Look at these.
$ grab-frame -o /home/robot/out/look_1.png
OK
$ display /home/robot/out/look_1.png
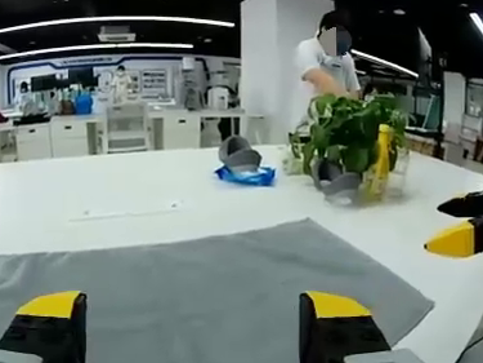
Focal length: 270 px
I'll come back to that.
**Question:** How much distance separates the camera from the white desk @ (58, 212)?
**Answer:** about 0.52 metres

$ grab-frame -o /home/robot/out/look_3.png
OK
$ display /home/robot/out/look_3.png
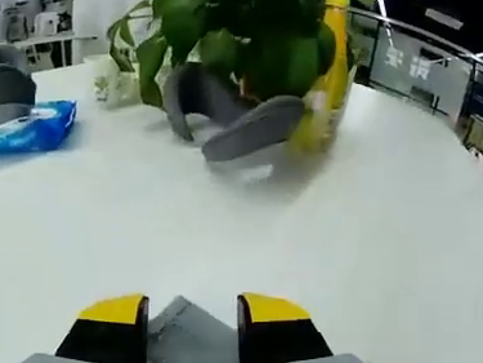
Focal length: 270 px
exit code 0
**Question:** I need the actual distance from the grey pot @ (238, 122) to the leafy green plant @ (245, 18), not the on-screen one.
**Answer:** about 0.14 metres

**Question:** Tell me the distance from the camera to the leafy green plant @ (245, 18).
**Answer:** about 0.27 metres

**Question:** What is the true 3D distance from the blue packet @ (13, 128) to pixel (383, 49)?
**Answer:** about 7.00 metres

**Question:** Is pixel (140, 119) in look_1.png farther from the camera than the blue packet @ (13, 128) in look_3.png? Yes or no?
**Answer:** yes

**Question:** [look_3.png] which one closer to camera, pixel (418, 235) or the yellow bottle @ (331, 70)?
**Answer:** pixel (418, 235)

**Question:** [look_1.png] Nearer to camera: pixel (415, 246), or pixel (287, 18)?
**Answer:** pixel (415, 246)

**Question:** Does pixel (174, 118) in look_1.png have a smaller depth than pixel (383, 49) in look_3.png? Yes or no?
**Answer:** yes

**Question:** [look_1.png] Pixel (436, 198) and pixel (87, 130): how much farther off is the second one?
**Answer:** about 1.64 metres

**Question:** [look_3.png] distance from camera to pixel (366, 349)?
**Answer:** about 0.13 metres

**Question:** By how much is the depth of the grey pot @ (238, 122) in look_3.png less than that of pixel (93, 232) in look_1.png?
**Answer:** 0.24 metres

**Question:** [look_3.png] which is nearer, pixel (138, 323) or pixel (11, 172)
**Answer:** pixel (138, 323)

